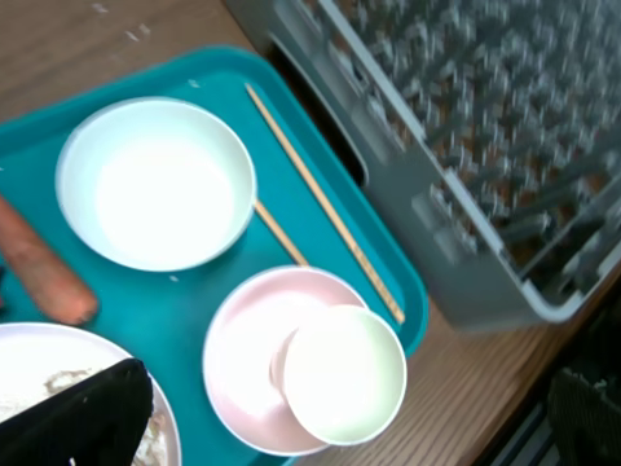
the spot at pixel (320, 82) camera depth = 341 millimetres.
the spot at pixel (135, 209) camera depth = 300 millimetres.
the spot at pixel (514, 365) camera depth = 369 millimetres.
